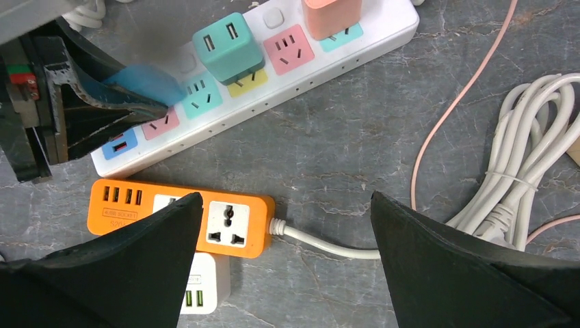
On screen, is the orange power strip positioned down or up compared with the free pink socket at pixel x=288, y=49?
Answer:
down
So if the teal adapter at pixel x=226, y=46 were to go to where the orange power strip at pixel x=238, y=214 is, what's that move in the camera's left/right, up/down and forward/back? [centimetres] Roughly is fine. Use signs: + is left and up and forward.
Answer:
0, -12, 3
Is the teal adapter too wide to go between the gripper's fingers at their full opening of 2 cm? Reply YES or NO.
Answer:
YES
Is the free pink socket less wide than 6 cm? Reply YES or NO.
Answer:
YES
